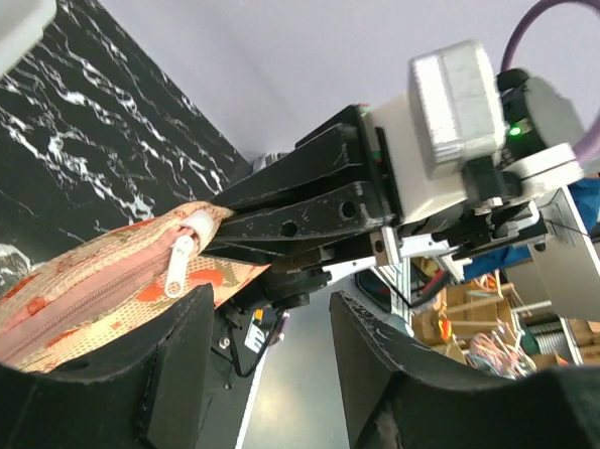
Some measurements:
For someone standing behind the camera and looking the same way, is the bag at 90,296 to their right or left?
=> left
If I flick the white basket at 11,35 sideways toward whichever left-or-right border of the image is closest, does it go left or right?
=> left
